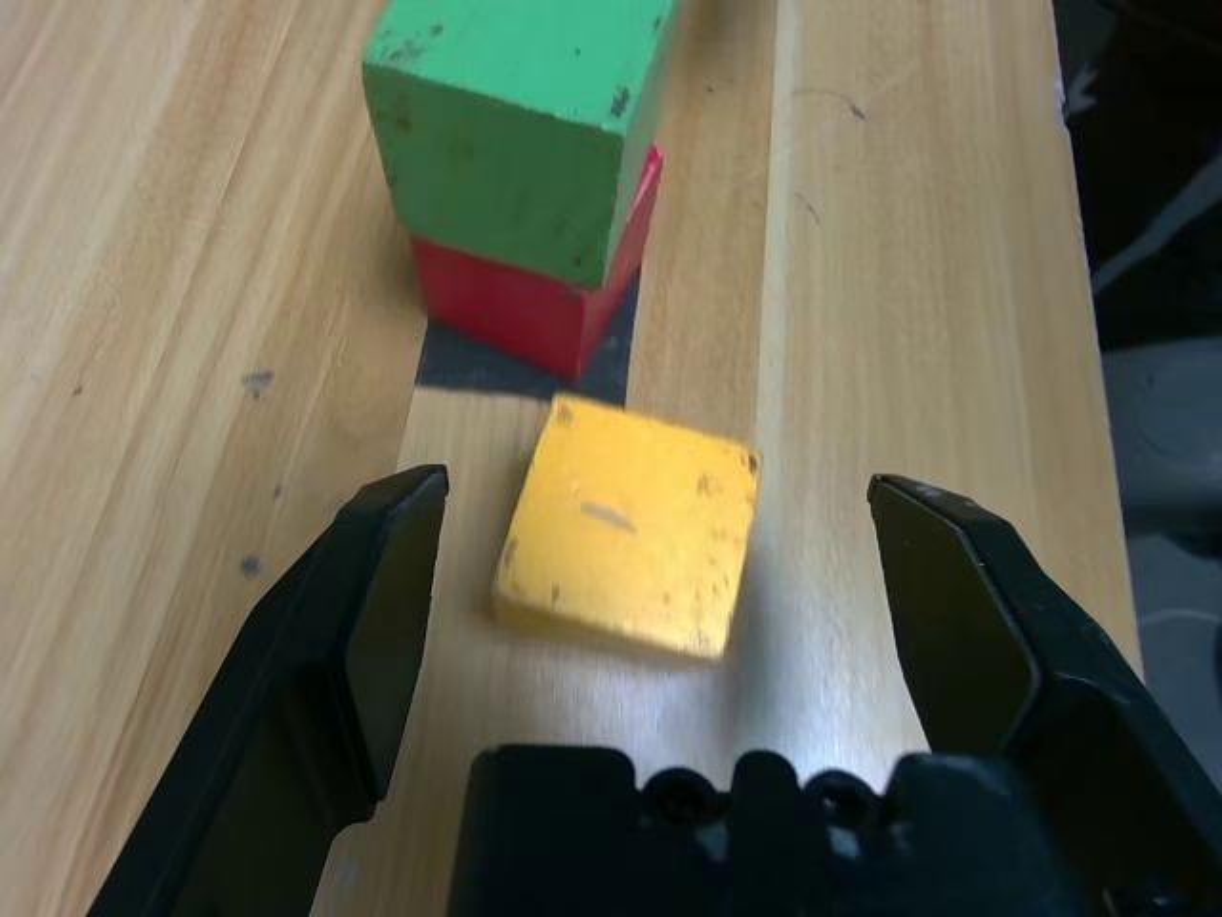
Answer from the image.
[request] If the photo is rotated 90 degrees clockwise, which ends up farther right: the yellow block at (625,545) or the red block at (531,316)?
[reply] the red block
[request] Switching sharp focus from the red block at (531,316) to the green block at (510,106), should the focus distance move farther or nearer?
[reply] nearer
